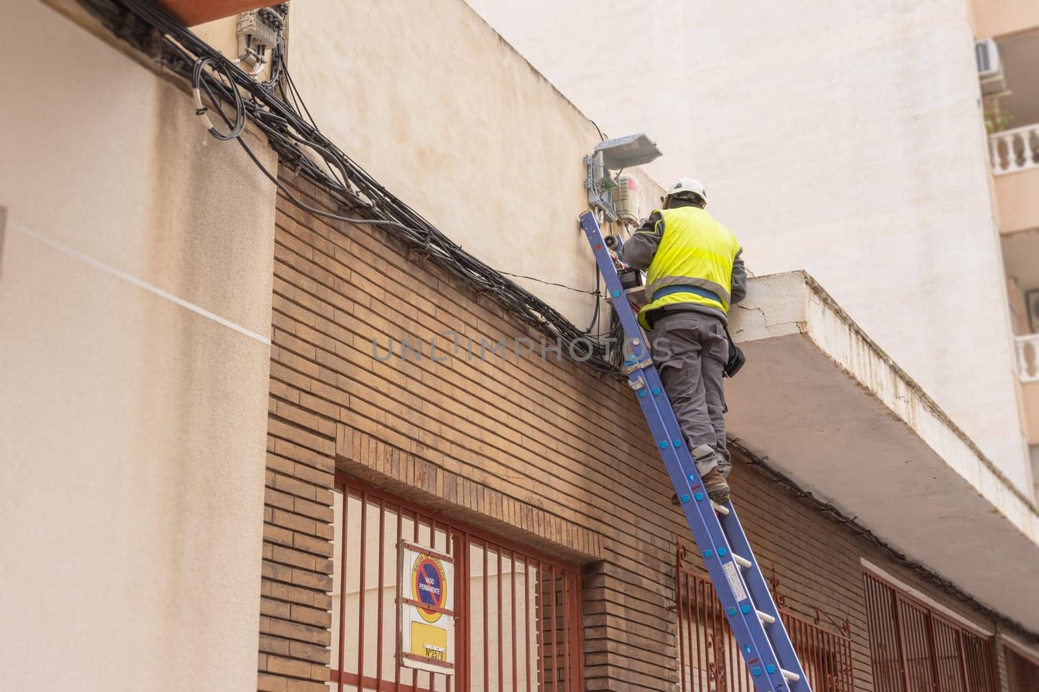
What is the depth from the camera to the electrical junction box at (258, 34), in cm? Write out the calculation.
Opposite edges: (261, 7), (261, 64)
Physical size parallel to the image plane ≈ 22.1 cm
Size in pixels = 64 − 7 = 57 px
Focal length ≈ 1320 px
Depth = focal length × physical size ÷ size in pixels = 1320 × 22.1 ÷ 57 = 511.8 cm
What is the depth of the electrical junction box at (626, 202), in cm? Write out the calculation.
Opposite edges: (626, 173), (626, 226)
Physical size parallel to the image plane ≈ 32.7 cm
Size in pixels = 226 − 173 = 53 px
Depth = focal length × physical size ÷ size in pixels = 1320 × 32.7 ÷ 53 = 814.4 cm
